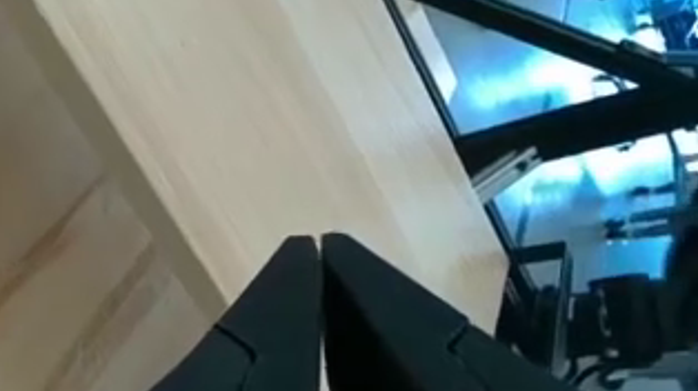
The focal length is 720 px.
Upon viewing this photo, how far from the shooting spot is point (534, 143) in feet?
2.18

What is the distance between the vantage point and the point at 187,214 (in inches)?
9.06

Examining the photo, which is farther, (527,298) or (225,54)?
(527,298)

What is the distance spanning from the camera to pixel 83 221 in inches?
13.76

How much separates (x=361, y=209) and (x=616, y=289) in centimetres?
53.2

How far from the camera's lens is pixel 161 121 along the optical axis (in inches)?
8.84

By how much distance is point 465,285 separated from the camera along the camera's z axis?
1.298ft

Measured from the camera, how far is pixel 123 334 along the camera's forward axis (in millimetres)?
359

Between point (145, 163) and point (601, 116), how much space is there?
1.643 ft

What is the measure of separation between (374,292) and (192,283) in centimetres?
16.6

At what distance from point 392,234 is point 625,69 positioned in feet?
1.19

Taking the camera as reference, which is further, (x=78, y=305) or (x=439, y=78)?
(x=439, y=78)

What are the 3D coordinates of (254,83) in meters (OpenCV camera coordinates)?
(-0.037, -0.043, 0.273)

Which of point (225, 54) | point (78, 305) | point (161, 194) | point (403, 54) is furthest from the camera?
point (403, 54)

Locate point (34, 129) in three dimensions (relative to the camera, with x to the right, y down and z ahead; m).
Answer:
(-0.154, -0.032, 0.333)

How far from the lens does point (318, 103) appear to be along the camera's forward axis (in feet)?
1.03

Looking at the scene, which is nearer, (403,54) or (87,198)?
(87,198)

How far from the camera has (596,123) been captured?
63.7 cm

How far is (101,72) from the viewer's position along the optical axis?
8.04 inches

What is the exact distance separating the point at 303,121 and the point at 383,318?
0.741ft

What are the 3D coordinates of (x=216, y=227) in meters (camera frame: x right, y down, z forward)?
(-0.045, 0.011, 0.241)

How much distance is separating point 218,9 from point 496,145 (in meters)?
0.46

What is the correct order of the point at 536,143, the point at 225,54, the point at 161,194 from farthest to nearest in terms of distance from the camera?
the point at 536,143, the point at 225,54, the point at 161,194
